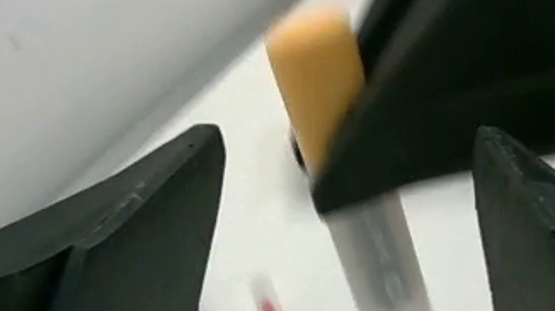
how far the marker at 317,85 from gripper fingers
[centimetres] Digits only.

4.1

